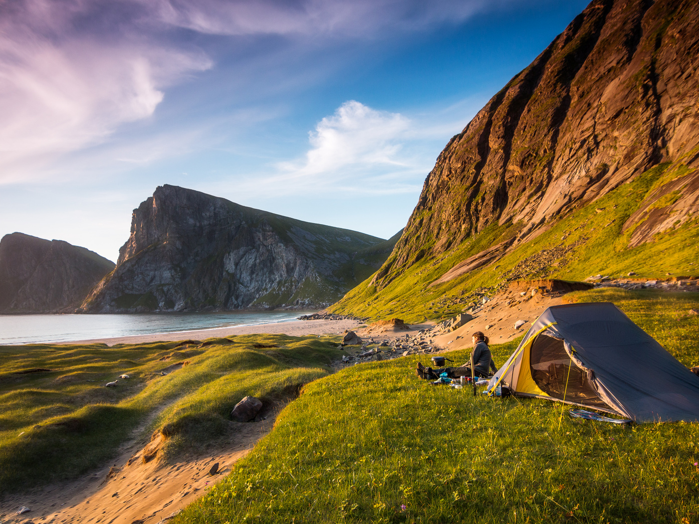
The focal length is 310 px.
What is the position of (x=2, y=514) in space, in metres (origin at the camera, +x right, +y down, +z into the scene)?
(-13.97, 10.15, 11.71)

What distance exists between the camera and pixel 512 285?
37896 millimetres

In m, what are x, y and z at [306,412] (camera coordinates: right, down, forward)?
(-1.93, 6.51, 13.37)

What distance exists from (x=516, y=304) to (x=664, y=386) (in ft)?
74.8

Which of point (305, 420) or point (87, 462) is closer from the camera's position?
point (305, 420)

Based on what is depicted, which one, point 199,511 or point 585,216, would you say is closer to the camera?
point 199,511

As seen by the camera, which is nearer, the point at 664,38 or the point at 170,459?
the point at 170,459

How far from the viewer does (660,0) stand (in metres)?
74.1

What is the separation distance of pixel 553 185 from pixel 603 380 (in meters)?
80.9

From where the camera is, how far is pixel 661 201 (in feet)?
157

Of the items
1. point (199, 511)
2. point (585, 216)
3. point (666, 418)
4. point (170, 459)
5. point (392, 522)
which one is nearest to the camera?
point (392, 522)

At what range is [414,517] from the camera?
6.03 metres

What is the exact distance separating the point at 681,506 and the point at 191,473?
14049 millimetres

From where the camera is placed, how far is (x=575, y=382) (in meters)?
12.5

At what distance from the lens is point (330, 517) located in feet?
20.4

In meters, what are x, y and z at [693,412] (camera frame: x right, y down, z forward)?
(10.47, 4.62, 10.10)

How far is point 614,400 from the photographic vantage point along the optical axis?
35.1 feet

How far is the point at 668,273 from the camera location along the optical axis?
1313 inches

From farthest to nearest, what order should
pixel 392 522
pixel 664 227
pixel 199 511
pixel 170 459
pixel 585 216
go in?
1. pixel 585 216
2. pixel 664 227
3. pixel 170 459
4. pixel 199 511
5. pixel 392 522

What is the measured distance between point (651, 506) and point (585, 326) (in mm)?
8004

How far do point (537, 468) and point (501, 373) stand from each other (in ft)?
21.9

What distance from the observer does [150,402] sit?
2247 centimetres

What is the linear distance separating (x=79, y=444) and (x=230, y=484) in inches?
591
